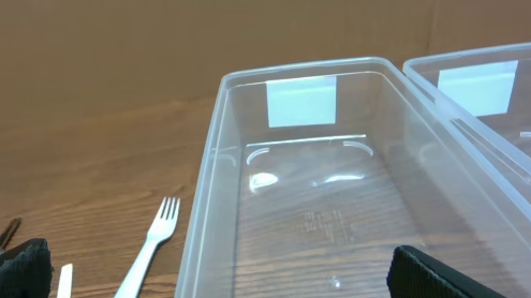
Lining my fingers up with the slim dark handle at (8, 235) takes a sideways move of 231 millimetres left.
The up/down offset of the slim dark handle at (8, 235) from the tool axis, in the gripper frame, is 191 millimetres down.
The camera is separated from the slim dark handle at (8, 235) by 374 millimetres.
